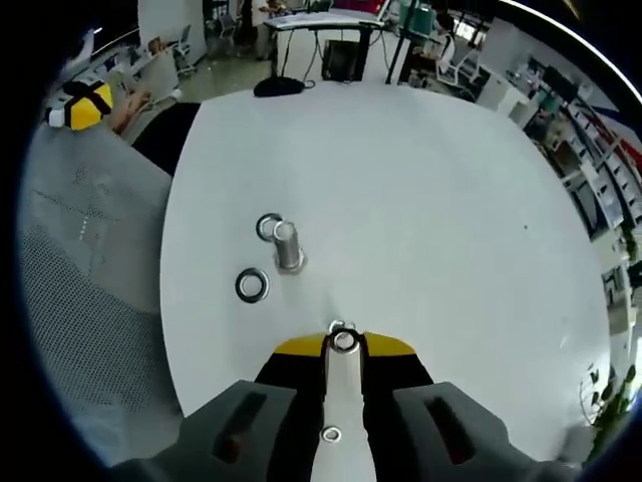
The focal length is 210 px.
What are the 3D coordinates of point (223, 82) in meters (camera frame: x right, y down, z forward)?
(-1.496, -2.113, 1.937)

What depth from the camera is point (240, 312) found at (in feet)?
0.62

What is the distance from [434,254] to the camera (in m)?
0.24

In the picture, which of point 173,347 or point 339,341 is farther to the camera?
point 173,347

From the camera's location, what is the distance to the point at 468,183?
1.022 ft

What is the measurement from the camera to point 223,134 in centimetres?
30.1

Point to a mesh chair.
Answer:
[91,301]

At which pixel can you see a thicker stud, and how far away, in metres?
(288, 246), 0.165 metres

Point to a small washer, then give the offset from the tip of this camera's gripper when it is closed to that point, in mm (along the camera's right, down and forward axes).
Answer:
[342,339], offset (-7, 4, -8)

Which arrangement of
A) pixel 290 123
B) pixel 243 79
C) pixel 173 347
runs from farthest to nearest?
pixel 243 79, pixel 290 123, pixel 173 347

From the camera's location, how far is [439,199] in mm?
282

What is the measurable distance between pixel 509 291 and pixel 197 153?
21.21 inches

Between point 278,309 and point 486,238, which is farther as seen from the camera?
point 486,238

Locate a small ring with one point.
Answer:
(330, 434)

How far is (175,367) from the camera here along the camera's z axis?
0.489 feet

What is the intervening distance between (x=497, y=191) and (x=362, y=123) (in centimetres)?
29.2

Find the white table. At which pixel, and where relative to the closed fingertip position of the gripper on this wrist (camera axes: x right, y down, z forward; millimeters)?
[431,201], offset (126, -113, 150)

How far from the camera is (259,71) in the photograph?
2.11 m

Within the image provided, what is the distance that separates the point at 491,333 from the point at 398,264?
0.16 m

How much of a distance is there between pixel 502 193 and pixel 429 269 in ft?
0.89

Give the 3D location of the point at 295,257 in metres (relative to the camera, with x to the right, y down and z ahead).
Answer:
(-0.036, 0.015, 0.191)

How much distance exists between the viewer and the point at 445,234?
0.840 ft
